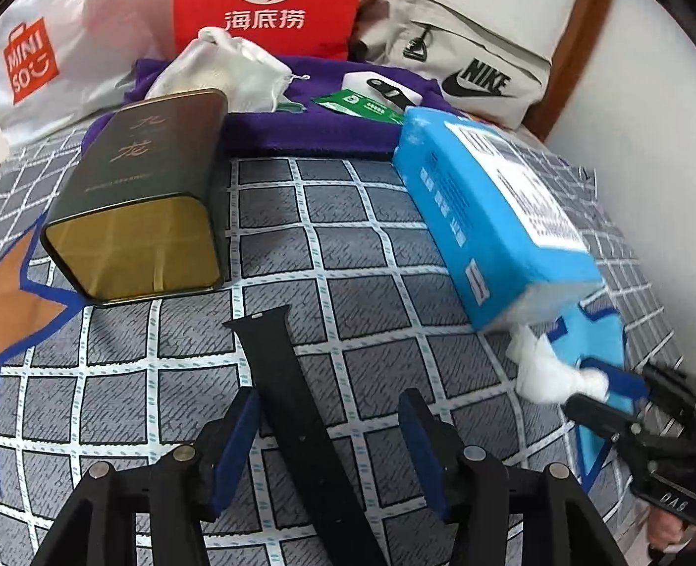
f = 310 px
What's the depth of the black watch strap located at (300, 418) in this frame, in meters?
Roughly 0.114 meters
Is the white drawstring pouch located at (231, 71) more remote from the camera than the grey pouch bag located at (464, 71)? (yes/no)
No
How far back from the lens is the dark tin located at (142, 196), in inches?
Roughly 3.4 inches
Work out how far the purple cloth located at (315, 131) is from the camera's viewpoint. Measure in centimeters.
Roughly 20.2 centimeters
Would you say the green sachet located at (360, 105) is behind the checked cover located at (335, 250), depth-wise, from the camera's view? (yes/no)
Yes
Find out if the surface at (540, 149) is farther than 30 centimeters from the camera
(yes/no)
Yes
